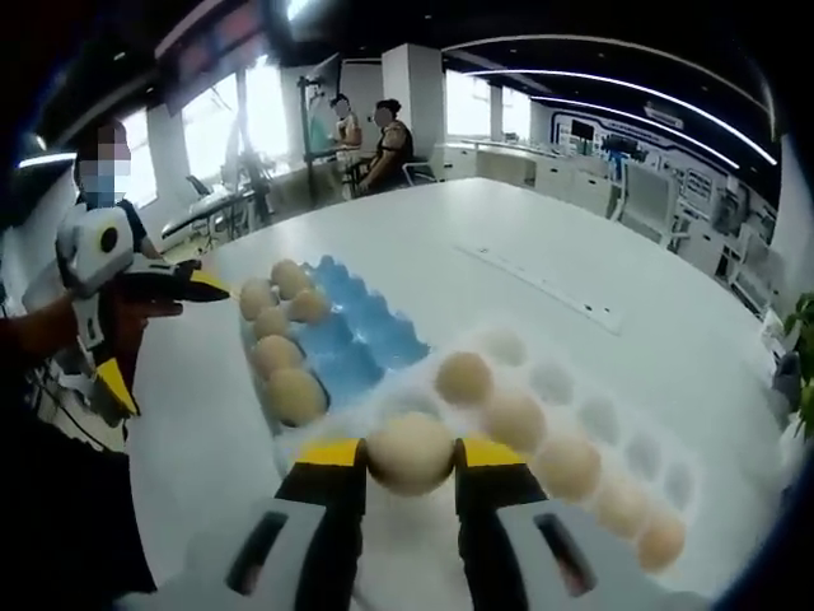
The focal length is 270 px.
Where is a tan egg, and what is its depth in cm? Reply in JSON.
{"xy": [411, 448], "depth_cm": 9.7}
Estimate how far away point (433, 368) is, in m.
0.207
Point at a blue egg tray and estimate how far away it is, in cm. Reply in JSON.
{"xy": [360, 343], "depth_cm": 22.8}
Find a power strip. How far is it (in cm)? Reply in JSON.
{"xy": [606, 315], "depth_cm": 29.8}
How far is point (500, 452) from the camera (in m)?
0.086
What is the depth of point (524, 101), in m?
4.419
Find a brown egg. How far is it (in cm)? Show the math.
Position in the image: (464, 374)
Edge pixels: (435, 379), (491, 379)
Size in pixels = 491 - 435 = 56 px
True size ~ 4.1 cm
Distance from the camera = focal length * true size / size in pixels = 270 * 4.1 / 56 = 19.8 cm
